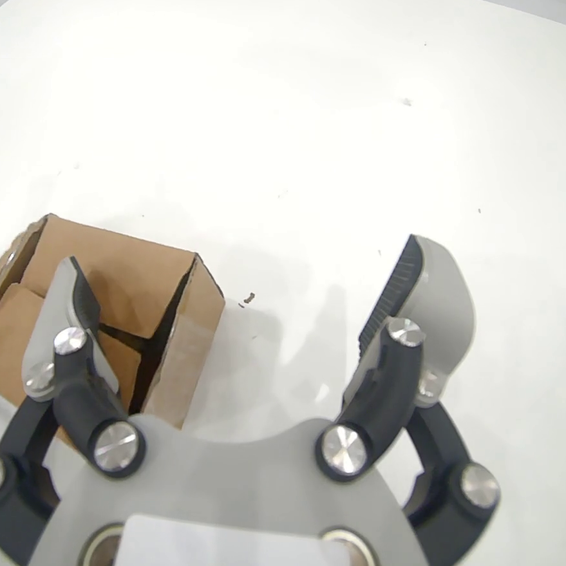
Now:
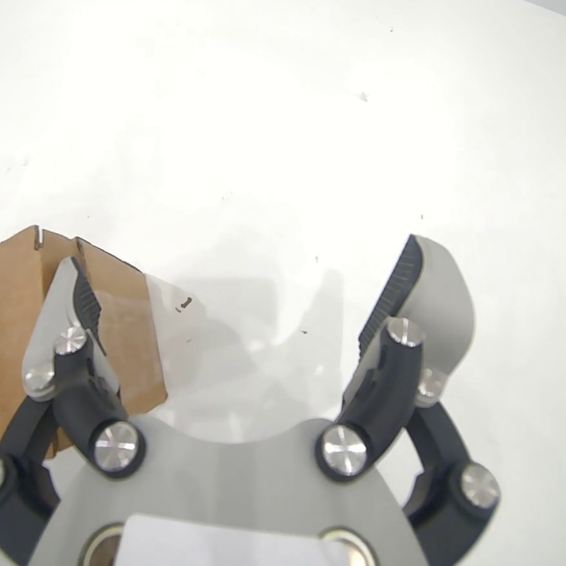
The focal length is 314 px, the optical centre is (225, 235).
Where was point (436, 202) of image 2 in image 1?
[485, 201]
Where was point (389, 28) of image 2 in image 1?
[421, 46]
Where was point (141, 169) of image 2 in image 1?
[191, 172]
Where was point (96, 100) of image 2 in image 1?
[143, 111]
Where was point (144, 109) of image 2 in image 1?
[190, 118]
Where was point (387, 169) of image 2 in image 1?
[434, 171]
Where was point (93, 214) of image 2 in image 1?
[143, 214]
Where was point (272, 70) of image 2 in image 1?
[313, 84]
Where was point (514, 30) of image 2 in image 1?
[536, 48]
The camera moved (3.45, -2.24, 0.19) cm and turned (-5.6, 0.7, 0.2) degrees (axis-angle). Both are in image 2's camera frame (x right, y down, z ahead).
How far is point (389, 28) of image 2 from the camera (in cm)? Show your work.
Match in image 1: (421, 46)
Lens distortion: small
With the camera's turn undone = (421, 46) rotated by (5.6, -0.7, -0.2) degrees = (428, 2)
Shift in x = 428 − 389 = 39 px
Pixels from centre = 428 − 225 = 203 px
Depth = (focal length × move right − pixels from centre × move ahead) / shift = (314 × 3.45 − 203 × 0.19) / 39 = (1083.3 − 38.57) / 39 = 1044.73 / 39 = 26.8 cm
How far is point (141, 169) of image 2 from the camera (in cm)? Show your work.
Match in image 1: (191, 172)
Lens distortion: small
With the camera's turn undone = (191, 172) rotated by (5.6, -0.7, -0.2) degrees = (186, 139)
Shift in x = 186 − 141 = 45 px
Pixels from centre = 186 − 225 = -39 px
Depth = (focal length × move right − pixels from centre × move ahead) / shift = (314 × 3.45 − (-39) × 0.19) / 45 = (1083.3 − (-7.41)) / 45 = 1090.71 / 45 = 24.2 cm
